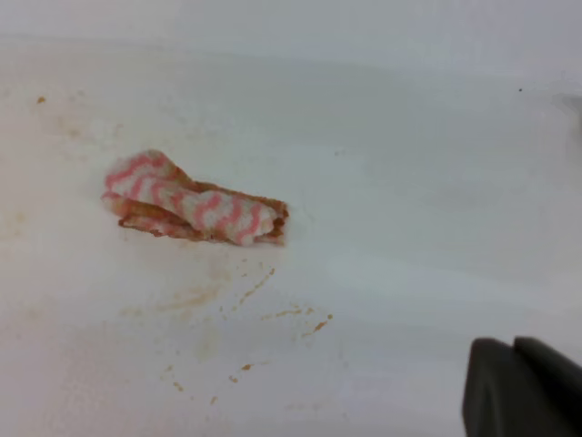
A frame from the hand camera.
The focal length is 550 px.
distance from pixel <135, 254> to the rag seen at <191, 204>: 4.4 cm
the rag seen at <191, 204> distance from viewpoint: 32.1 cm
pixel <156, 188> vs pixel <470, 169> nearer camera: pixel <156, 188>
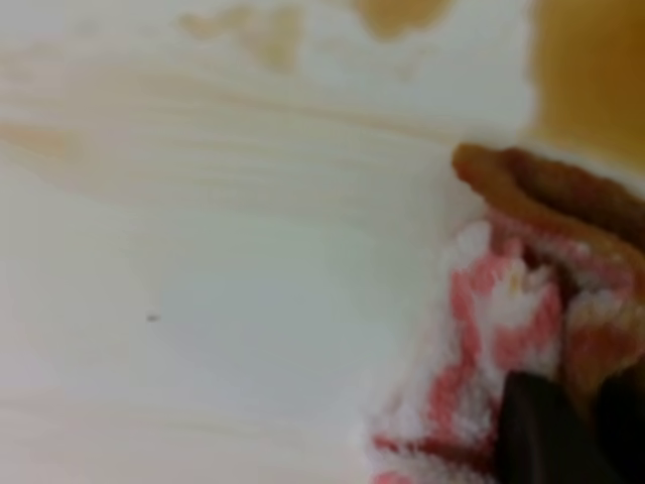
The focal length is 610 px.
distance from pixel <72, 236> to pixel <168, 82>: 3.7 cm
pixel <72, 236> distance from viewpoint: 12.4 cm
